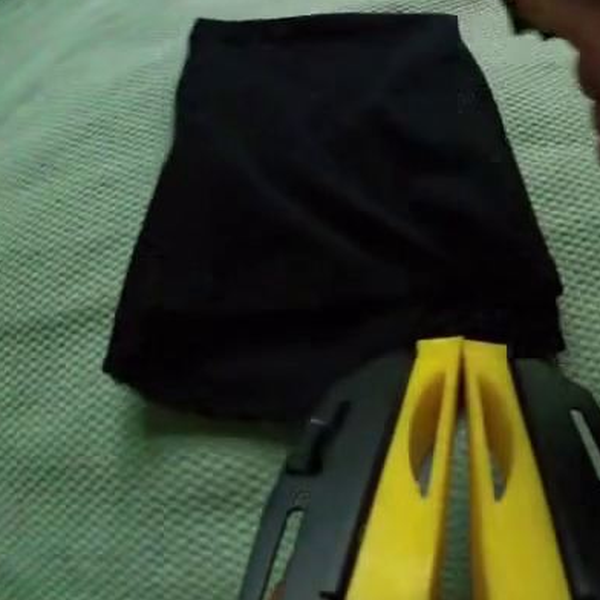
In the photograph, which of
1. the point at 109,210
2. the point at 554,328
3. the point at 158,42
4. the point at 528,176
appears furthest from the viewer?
the point at 158,42

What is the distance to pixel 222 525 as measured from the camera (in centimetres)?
25.6

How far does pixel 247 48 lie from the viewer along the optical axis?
1.258 feet

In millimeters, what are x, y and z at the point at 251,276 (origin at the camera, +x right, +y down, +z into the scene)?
(-31, -15, 288)

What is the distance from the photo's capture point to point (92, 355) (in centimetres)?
31.9

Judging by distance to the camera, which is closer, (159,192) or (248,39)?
(159,192)

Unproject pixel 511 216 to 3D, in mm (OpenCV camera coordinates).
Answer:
(139, -61, 268)

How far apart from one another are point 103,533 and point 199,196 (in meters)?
0.24

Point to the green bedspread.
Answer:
(0,358)

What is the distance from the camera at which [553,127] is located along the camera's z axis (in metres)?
0.31

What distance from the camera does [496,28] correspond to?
0.36 metres

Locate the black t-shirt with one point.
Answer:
(325, 198)

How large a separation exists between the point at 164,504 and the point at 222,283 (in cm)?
14.7

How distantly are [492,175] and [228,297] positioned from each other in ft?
0.66

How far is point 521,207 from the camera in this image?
0.894ft

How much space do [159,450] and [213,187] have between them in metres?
0.18

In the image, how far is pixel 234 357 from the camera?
11.01 inches

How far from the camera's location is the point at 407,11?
0.38m

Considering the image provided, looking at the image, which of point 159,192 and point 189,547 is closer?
point 189,547
